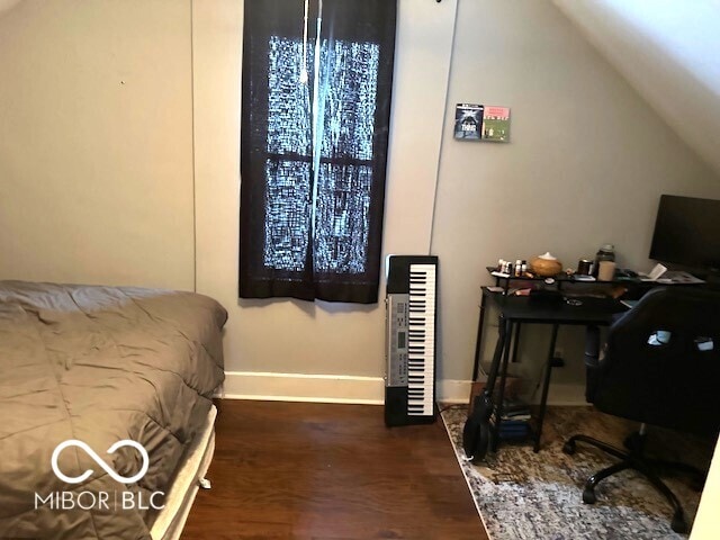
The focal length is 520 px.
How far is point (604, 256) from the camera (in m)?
2.816
